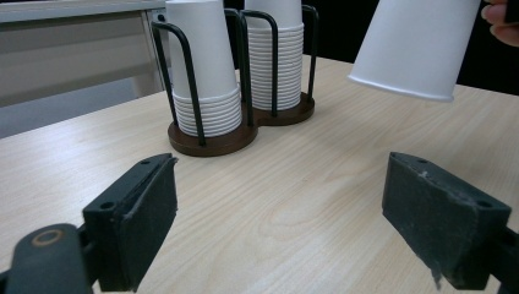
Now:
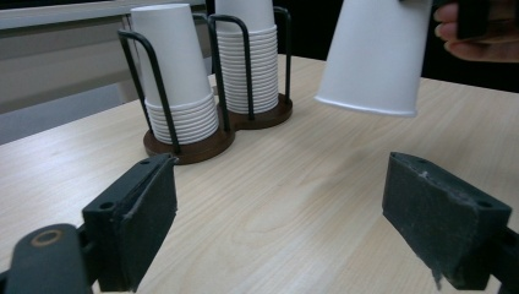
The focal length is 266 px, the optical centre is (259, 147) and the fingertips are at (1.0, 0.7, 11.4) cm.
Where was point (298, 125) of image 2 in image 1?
[320, 123]
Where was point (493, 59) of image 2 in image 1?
out of view
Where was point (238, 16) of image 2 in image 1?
[268, 12]
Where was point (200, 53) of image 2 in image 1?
[229, 47]
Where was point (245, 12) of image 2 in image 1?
[274, 10]
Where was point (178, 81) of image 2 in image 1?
[207, 74]
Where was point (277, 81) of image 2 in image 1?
[300, 79]
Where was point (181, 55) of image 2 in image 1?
[212, 48]
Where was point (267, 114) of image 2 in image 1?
[289, 111]
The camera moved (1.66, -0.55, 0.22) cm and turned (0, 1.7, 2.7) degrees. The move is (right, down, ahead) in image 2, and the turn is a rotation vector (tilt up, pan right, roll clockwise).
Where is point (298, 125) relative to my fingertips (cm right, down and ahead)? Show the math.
In image 1: (320, 123)
Lens distortion: small
Corrected for the turn = (320, 123) rotated by (0, -1.7, -2.7) degrees = (311, 121)
Parallax in x = 311 - 298 = 13 px
Pixels from centre = 311 - 259 = 52 px
Depth = (focal length · move right - pixels from centre · move ahead) / parallax = (266 · 1.66 - 52 · 0.22) / 13 = (441.56 - 11.44) / 13 = 430.12 / 13 = 33.1 cm
Right of the camera = (x - centre x) · depth / focal length = (298 - 259) · 33.1 / 266 = 4.9 cm
Down from the camera = (y - centre y) · depth / focal length = (125 - 147) · 33.1 / 266 = -2.7 cm
From the fingertips = (right, down, depth) - fingertips = (4.9, -2.7, 33.1) - (1.0, 0.7, 11.4) = (3.9, -3.4, 21.7) cm
Between the fingers? no
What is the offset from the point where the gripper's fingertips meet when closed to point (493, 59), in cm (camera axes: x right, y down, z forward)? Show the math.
In image 1: out of view, so can't triangulate
Estimated depth ≈ 22.2 cm
Right of the camera ≈ 19.7 cm
Down from the camera ≈ -7.4 cm
From the fingertips = (right, down, depth) - fingertips = (19.7, -7.4, 22.2) - (1.0, 0.7, 11.4) = (18.7, -8.1, 10.8) cm
Between the fingers? no
